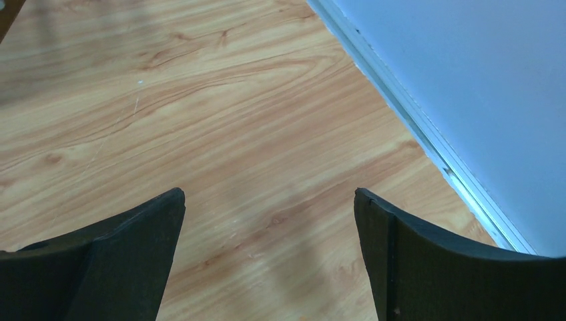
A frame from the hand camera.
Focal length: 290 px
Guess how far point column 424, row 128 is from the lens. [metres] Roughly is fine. Around 0.31 m.
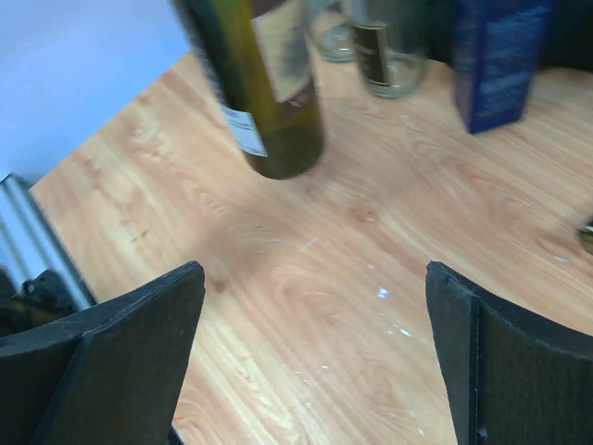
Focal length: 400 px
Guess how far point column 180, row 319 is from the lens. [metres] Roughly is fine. Around 0.13 m.
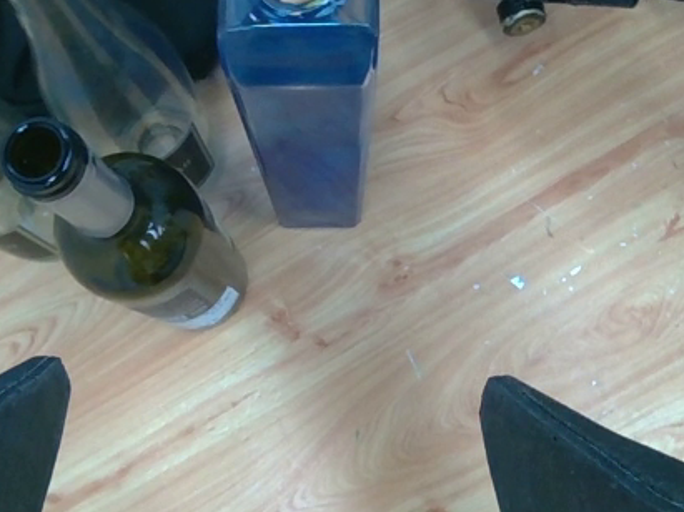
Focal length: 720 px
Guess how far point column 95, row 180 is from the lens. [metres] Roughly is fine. Around 0.26 m.
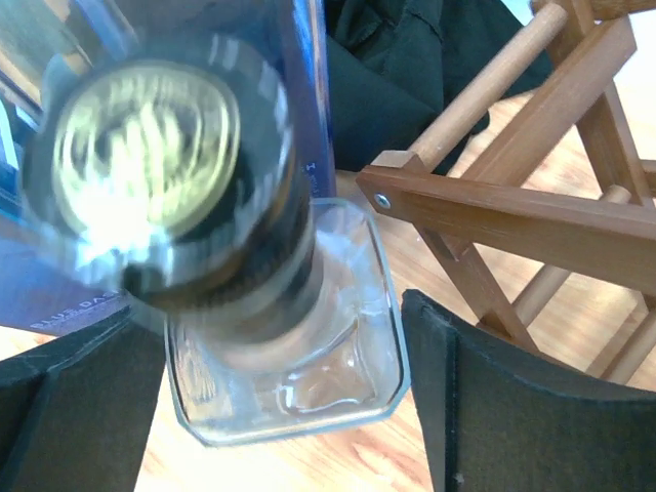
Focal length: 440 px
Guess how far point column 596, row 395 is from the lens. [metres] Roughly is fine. Around 0.06 m.
